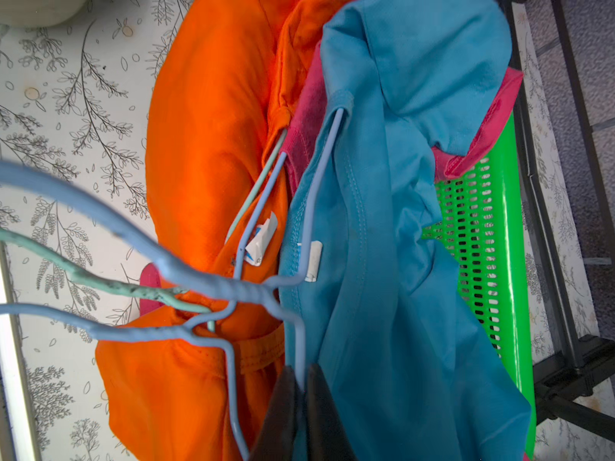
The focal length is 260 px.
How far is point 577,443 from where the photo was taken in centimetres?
39.8

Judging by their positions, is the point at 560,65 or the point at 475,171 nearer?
the point at 475,171

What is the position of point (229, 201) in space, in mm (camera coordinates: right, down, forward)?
(-43, -15, 142)

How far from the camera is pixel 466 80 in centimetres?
23.2

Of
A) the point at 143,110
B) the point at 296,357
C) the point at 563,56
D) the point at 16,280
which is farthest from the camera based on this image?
the point at 563,56

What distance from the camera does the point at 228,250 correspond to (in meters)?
0.134

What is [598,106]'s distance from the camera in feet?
1.417

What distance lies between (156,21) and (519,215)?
1.212 ft

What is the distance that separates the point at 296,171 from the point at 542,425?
0.494 m

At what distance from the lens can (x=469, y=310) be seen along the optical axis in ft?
0.822

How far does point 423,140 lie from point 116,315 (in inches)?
11.65

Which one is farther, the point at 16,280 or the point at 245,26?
the point at 16,280

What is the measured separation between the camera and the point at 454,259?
10.34 inches

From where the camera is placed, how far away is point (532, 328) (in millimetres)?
386

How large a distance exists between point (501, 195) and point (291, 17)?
0.754ft

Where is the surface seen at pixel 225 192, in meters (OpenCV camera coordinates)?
(-0.045, -0.019, 0.141)

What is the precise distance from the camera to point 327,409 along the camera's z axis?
6.6 centimetres
